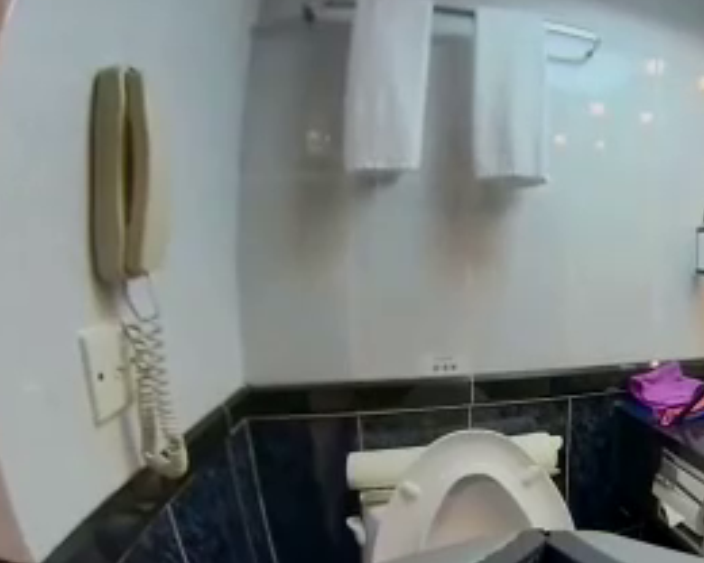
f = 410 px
(1) Nearer to camera: point x=180, y=372, or point x=296, y=209?
Solution: point x=180, y=372
(2) For this photo, is point x=410, y=106 or point x=250, y=445 closer to the camera?
Solution: point x=410, y=106
(3) Checking: how far is point x=180, y=372 from point x=345, y=217? [mm]
Solution: 401 mm
